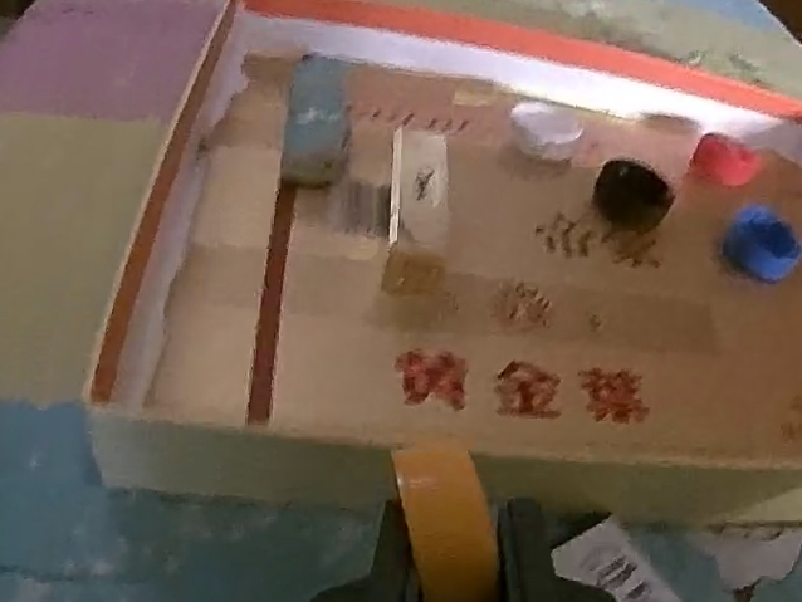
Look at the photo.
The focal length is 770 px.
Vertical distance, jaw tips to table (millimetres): 50
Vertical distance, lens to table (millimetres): 163
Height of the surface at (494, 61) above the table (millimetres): 15
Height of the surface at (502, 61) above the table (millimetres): 16
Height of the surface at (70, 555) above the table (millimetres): 0
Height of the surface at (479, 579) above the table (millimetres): 69
